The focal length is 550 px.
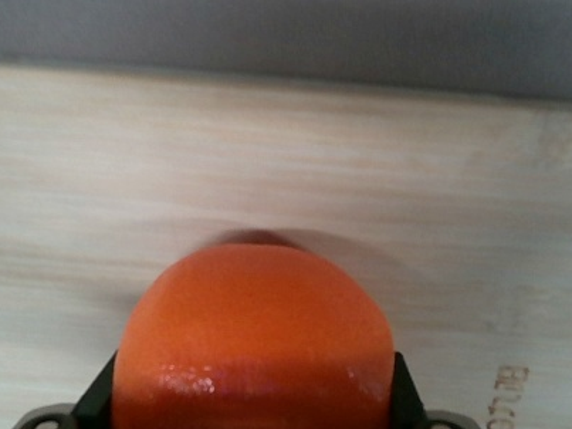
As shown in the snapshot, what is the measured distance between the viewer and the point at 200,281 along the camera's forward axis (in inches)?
5.28

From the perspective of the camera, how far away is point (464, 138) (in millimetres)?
150

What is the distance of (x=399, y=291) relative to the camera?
17.0 centimetres

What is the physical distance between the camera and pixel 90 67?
0.15 meters

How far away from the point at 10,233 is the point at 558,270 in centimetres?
16.6

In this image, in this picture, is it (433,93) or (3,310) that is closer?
(433,93)

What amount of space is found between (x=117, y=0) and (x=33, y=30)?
0.03 metres

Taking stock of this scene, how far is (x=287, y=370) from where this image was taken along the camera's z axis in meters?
0.12

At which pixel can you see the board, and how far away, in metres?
(7, 195), 0.162 metres

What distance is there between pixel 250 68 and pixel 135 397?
3.58 inches

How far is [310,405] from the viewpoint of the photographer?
120 millimetres

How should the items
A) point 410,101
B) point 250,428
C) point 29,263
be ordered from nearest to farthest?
point 250,428, point 410,101, point 29,263

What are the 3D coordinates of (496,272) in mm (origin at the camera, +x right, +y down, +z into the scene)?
(64, 17, 166)

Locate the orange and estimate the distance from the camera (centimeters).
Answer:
(254, 384), 11.9 centimeters

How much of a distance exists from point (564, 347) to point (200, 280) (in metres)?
0.12

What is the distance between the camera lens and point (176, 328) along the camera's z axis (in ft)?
0.41

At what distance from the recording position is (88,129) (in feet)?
0.50

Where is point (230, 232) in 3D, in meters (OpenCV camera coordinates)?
(-0.016, 0.005, 0.164)

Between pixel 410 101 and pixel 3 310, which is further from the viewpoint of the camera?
pixel 3 310
